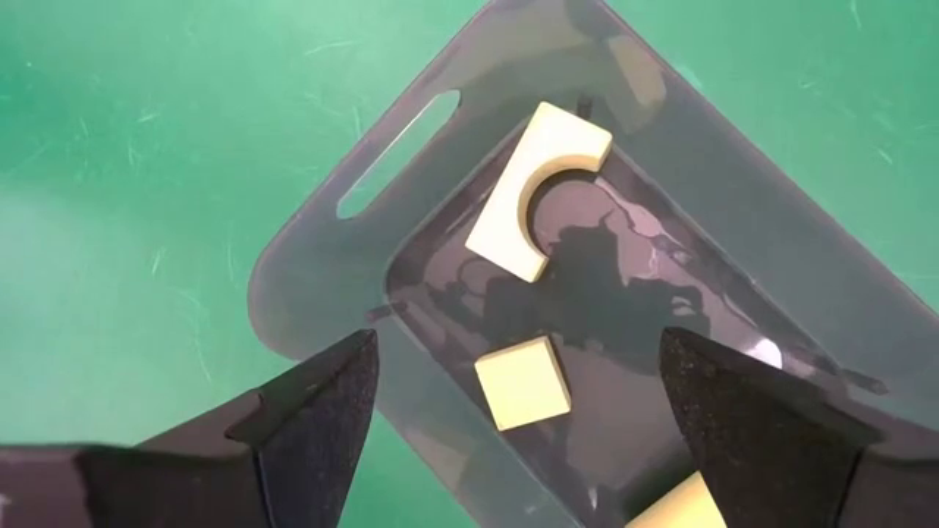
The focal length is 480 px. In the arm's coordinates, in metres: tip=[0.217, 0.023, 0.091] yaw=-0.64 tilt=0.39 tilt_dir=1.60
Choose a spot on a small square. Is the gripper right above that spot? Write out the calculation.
Small square: pixel (517, 371)
Going straight down, the gripper lands at: (552, 300)
Error right in the picture ≈ -0.012 m
Error up in the picture ≈ -0.026 m
Picture right, in the arm's axes = (cos(yaw), sin(yaw)) = (cos(-0.64), sin(-0.64)) = (0.802, -0.597)
Picture up, in the arm's axes = (-sin(yaw), cos(yaw)) = (0.597, 0.802)
Move = error right × picture right + error up × picture up = -0.012 × (0.802, -0.597) + (-0.026) × (0.597, 0.802) = (-0.025, -0.014) m
New position = tip + move = (0.217, 0.023) + (-0.025, -0.014) = (0.192, 0.009) m
Length of the move = √((-0.025)² + (-0.014)²) = 0.029 m
Lined up (within 0.02 m)? 0.029 ≥ 0.02, so no
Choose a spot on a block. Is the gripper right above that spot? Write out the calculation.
Block: pixel (565, 144)
Going straight down, the gripper lands at: (552, 300)
Error right in the picture ≈ 0.007 m
Error up in the picture ≈ 0.060 m
Picture right, in the arm's axes = (cos(yaw), sin(yaw)) = (cos(-0.64), sin(-0.64)) = (0.802, -0.597)
Picture up, in the arm's axes = (-sin(yaw), cos(yaw)) = (0.597, 0.802)
Move = error right × picture right + error up × picture up = 0.007 × (0.802, -0.597) + 0.060 × (0.597, 0.802) = (0.041, 0.044) m
New position = tip + move = (0.217, 0.023) + (0.041, 0.044) = (0.258, 0.067) m
Length of the move = √(0.041² + 0.044²) = 0.060 m
Lined up (within 0.02 m)? 0.060 ≥ 0.02, so no
